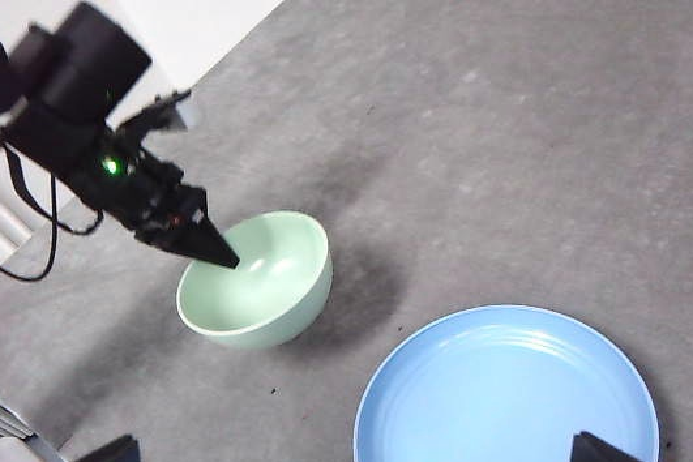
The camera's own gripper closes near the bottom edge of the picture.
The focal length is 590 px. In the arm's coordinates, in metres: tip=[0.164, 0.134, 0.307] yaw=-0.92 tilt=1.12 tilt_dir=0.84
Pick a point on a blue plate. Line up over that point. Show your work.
Blue plate: at (473, 410)
Going straight down, the gripper lands: below the image
Error right in the image ≈ -0.012 m
Error up in the image ≈ 0.170 m
Image right, in the arm's axes = (cos(yaw), sin(yaw)) = (cos(-0.92), sin(-0.92)) = (0.606, -0.796)
Image up, in the arm's axes = (-sin(yaw), cos(yaw)) = (0.796, 0.606)
Move = error right × image right + error up × image up = -0.012 × (0.606, -0.796) + 0.170 × (0.796, 0.606) = (0.128, 0.113) m
New position = tip + move = (0.164, 0.134) + (0.128, 0.113) = (0.292, 0.247) m
Length of the move = √(0.128² + 0.113²) = 0.171 m
Lined up already (within 0.02 m)? 0.171 ≥ 0.02, so no
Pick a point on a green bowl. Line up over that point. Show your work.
Green bowl: at (253, 306)
Going straight down, the gripper lands: below the image
Error right in the image ≈ -0.190 m
Error up in the image ≈ 0.298 m
Image right, in the arm's axes = (cos(yaw), sin(yaw)) = (cos(-0.92), sin(-0.92)) = (0.606, -0.796)
Image up, in the arm's axes = (-sin(yaw), cos(yaw)) = (0.796, 0.606)
Move = error right × image right + error up × image up = -0.190 × (0.606, -0.796) + 0.298 × (0.796, 0.606) = (0.122, 0.332) m
New position = tip + move = (0.164, 0.134) + (0.122, 0.332) = (0.286, 0.466) m
Length of the move = √(0.122² + 0.332²) = 0.354 m
Lined up already (within 0.02 m)? 0.354 ≥ 0.02, so no
